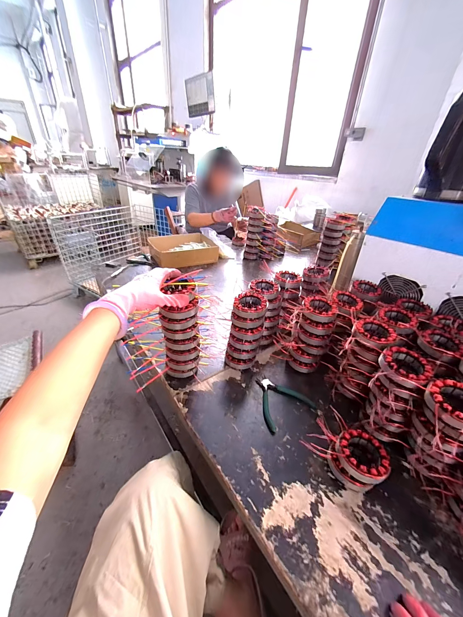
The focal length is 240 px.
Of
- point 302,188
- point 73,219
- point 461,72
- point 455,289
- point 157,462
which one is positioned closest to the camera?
point 157,462

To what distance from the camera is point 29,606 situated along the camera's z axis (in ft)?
2.156

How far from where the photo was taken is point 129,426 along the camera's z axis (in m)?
1.118

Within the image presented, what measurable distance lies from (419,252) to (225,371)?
2.023ft

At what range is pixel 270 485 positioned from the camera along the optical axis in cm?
44.1

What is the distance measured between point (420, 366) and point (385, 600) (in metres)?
0.359

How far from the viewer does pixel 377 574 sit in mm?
352

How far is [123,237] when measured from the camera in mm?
2390

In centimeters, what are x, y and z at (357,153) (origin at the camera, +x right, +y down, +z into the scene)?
(98.5, -121.9, 191.2)

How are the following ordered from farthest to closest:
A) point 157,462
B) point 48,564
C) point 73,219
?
point 73,219
point 48,564
point 157,462

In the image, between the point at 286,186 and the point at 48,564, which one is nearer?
the point at 48,564

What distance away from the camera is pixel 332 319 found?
23.99 inches

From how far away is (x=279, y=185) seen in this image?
8.188 ft

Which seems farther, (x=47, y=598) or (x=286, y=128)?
(x=286, y=128)

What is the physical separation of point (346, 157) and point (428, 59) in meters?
0.640

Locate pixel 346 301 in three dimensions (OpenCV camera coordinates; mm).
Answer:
(325, -20, 689)

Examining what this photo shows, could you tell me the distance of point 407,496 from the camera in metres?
0.442

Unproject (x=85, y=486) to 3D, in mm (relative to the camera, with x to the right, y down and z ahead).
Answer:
(-538, 658, 899)

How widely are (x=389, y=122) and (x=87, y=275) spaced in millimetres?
2587

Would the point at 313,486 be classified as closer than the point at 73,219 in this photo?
Yes

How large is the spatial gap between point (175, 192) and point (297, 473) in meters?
2.616

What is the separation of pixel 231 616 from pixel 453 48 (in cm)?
253.4

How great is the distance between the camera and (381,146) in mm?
1794
